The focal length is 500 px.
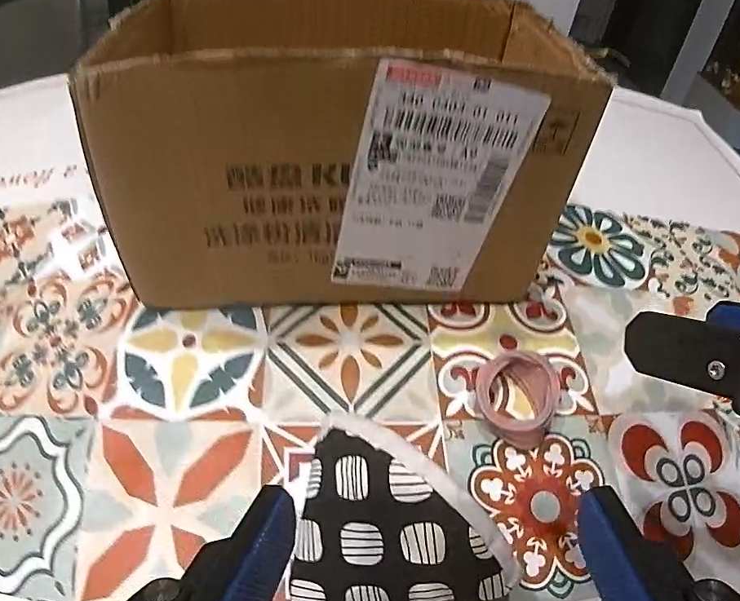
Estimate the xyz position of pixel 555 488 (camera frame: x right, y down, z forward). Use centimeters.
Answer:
(8.9, 9.0, 21.9)

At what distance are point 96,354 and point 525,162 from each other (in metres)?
0.246

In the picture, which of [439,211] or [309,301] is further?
[309,301]

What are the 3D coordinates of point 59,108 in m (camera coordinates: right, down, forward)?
(-0.354, -0.225, 0.460)

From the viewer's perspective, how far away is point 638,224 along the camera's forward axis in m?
0.372

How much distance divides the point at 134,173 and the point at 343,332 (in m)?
0.139

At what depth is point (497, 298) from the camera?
0.947ft

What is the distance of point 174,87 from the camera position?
17.5cm

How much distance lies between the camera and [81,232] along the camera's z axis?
0.323m

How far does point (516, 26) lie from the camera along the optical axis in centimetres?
28.0

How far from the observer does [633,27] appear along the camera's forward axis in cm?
256.7

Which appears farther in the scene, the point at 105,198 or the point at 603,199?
the point at 603,199

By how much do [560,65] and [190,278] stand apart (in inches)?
8.77

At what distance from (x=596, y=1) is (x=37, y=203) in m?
3.611

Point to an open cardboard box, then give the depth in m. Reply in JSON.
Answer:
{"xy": [344, 169], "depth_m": 0.214}

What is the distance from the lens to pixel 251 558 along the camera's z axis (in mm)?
83

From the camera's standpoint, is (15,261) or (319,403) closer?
(319,403)

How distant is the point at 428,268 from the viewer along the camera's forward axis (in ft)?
0.869
